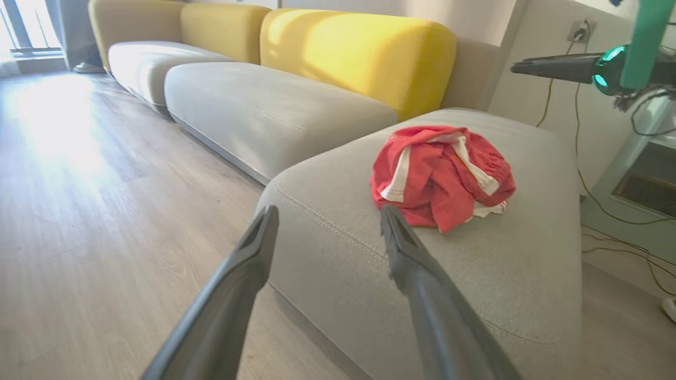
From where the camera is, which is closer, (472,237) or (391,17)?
(472,237)

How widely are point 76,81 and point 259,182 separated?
7.736ft

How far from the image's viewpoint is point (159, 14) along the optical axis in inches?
82.07

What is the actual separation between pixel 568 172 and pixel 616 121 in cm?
70.2

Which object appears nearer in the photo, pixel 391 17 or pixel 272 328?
pixel 272 328

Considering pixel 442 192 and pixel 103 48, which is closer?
pixel 442 192

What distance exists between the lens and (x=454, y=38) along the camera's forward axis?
3.527ft

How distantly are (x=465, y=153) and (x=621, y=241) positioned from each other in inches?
51.26

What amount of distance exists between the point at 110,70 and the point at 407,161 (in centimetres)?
272.7

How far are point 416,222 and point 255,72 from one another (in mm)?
1134

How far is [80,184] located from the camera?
94.6 centimetres

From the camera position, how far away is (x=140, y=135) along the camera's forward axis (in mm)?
1342

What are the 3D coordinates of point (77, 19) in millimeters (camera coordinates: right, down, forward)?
(-2249, -1426, 2098)

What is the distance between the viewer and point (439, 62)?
3.516 feet

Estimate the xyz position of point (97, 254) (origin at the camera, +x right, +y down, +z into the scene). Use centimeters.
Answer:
(-65.9, 20.1, 69.0)

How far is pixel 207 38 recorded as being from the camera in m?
1.961

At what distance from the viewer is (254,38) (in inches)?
64.69

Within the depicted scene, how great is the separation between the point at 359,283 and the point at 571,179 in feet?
1.956

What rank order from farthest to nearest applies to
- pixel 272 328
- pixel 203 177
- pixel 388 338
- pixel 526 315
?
pixel 203 177, pixel 272 328, pixel 388 338, pixel 526 315

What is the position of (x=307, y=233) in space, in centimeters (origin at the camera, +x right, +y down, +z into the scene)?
(-4.7, 8.4, 43.0)

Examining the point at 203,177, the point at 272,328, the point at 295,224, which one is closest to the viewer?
the point at 295,224

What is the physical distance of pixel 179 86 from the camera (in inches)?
47.84

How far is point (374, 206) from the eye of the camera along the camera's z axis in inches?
16.70
